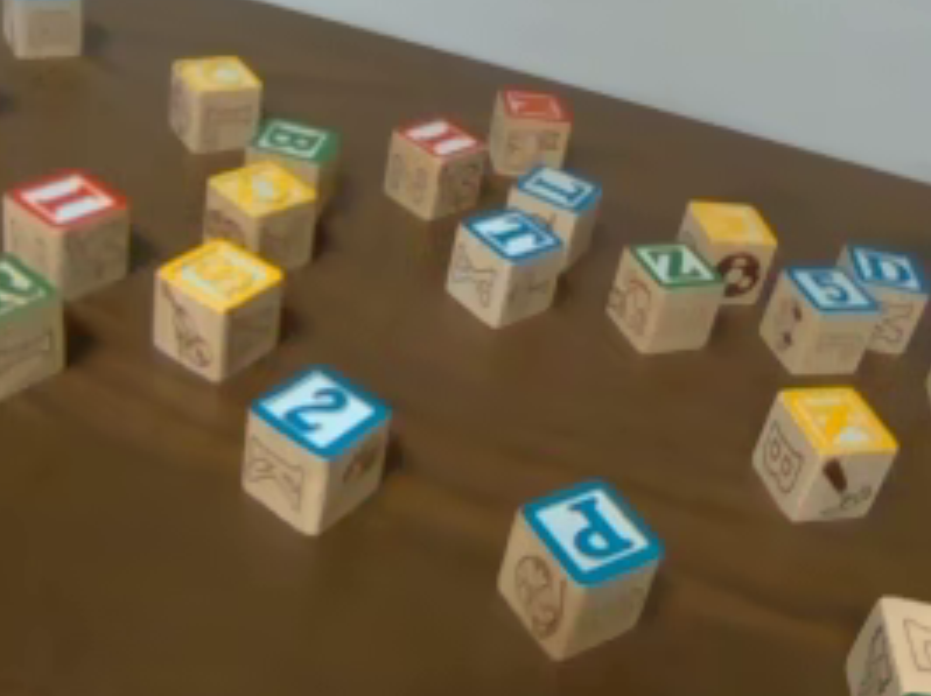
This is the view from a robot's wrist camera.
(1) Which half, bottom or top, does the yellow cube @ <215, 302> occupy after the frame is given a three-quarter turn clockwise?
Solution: Bottom.
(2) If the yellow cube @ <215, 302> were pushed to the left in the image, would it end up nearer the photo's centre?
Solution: No.
